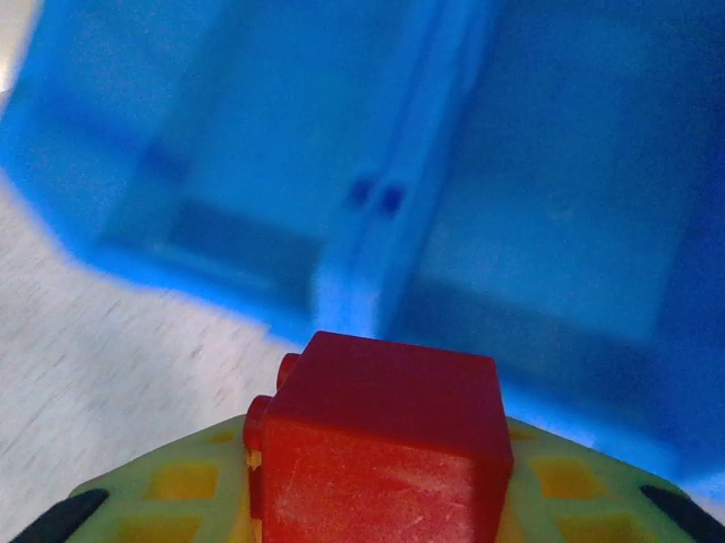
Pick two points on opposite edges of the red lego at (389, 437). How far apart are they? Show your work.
Physical size: about 4.3 cm
Edges: (245, 437), (509, 437)
Apparent size = 509 - 245 = 264 px
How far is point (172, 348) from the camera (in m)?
0.271
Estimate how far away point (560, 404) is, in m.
0.189
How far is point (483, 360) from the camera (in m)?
0.088
